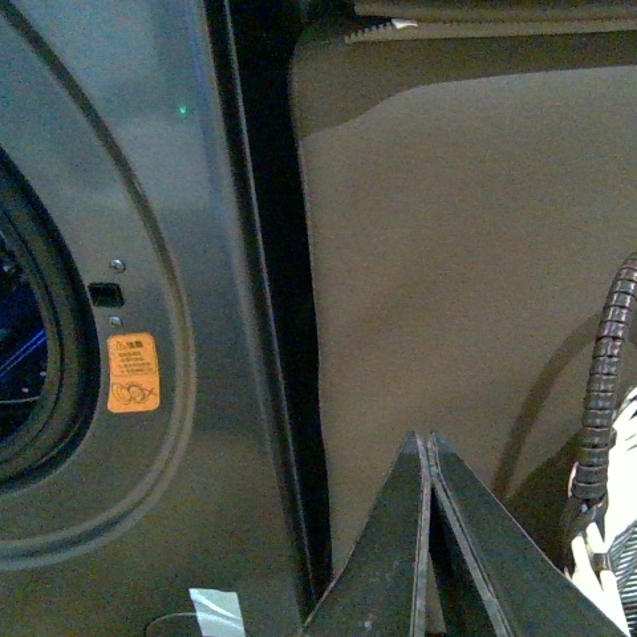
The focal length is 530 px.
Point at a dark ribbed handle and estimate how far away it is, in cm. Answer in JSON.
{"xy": [619, 312], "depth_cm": 19.0}
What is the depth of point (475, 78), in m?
0.24
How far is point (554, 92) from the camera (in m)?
0.24
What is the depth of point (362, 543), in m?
0.07
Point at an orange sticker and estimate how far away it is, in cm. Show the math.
Pixel: (134, 370)
Edges: (110, 372), (158, 372)
Size in pixels = 158 - 110 = 48 px
Actual size ≈ 3.1 cm
Depth = focal length · actual size / size in pixels = 530 · 3.1 / 48 = 34.2 cm
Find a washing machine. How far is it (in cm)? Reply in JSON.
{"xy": [122, 467], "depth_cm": 36.1}
